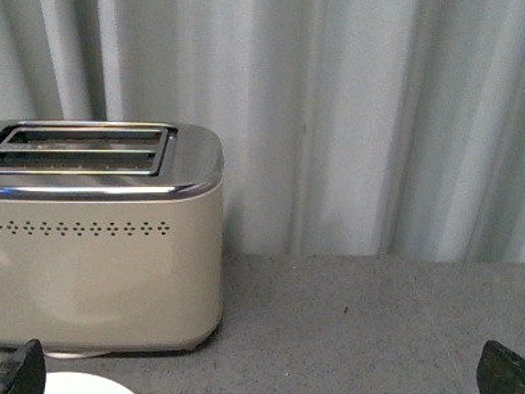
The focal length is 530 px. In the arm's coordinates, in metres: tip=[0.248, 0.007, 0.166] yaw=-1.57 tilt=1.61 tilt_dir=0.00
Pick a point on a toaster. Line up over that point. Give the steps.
Toaster: at (78, 228)
Going straight down, the gripper lands: below the picture
Offset right in the picture ≈ -0.114 m
Offset up in the picture ≈ 0.295 m
Picture right, in the arm's axes = (cos(yaw), sin(yaw)) = (cos(-1.57), sin(-1.57)) = (0.001, -1.000)
Picture up, in the arm's axes = (-sin(yaw), cos(yaw)) = (1.000, 0.001)
Move = offset right · picture right + offset up · picture up = -0.114 · (0.001, -1.000) + 0.295 · (1.000, 0.001) = (0.295, 0.114) m
Target = tip + move = (0.248, 0.007) + (0.295, 0.114) = (0.543, 0.121) m
Distance to move = √(0.295² + 0.114²) = 0.316 m
Lined up to begin with (within 0.02 m)? 0.316 ≥ 0.02, so no
